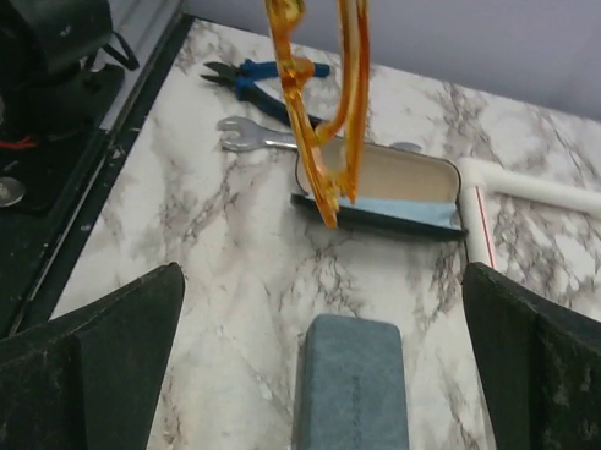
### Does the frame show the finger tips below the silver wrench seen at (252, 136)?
yes

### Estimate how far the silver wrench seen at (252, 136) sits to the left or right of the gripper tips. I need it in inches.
left 3.1 inches

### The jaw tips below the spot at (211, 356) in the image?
no

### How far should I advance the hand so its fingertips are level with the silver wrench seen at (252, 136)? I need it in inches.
11.3 inches

